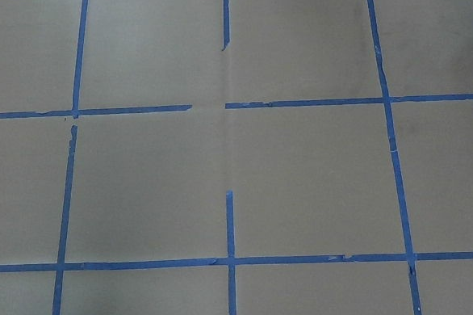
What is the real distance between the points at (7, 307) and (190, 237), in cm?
26.6
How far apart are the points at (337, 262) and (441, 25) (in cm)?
42.6
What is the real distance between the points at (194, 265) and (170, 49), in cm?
35.4
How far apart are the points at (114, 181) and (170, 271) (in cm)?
16.0
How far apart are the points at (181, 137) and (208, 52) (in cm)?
15.7
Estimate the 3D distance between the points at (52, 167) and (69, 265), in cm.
15.2
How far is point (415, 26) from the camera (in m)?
0.926
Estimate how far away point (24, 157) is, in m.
0.868
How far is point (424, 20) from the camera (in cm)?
92.7
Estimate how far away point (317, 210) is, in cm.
80.5
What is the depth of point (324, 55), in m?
0.911
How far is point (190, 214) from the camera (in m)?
0.814
